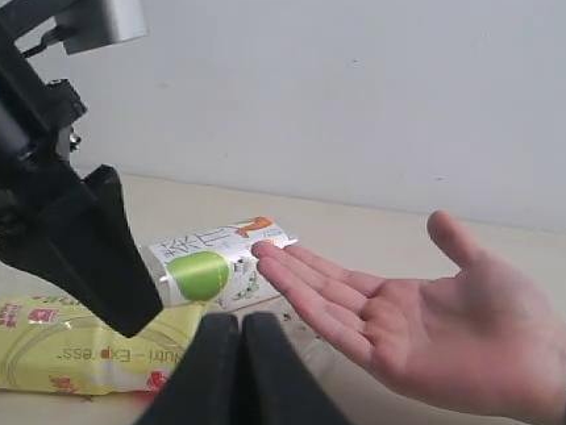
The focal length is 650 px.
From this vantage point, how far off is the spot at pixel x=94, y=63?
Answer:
roughly 31.5 inches
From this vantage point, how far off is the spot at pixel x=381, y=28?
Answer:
roughly 25.8 inches
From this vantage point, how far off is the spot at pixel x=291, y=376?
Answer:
roughly 3.7 inches
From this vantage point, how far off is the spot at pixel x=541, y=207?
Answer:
roughly 26.7 inches
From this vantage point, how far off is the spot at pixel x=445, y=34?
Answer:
roughly 25.1 inches
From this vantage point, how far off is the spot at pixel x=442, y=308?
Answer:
roughly 14.3 inches
